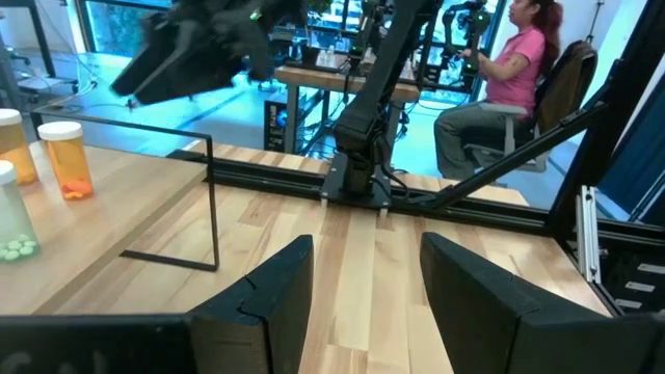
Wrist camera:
Q: Would the gripper have to move left or right to meet the white cap at (54, 131)?
(A) left (B) right
A: (A) left
Q: What depth would a depth sensor at the camera report for the white cap at (54, 131)?
(A) 254 millimeters (B) 398 millimeters (C) 623 millimeters (D) 162 millimeters
A: (A) 254 millimeters
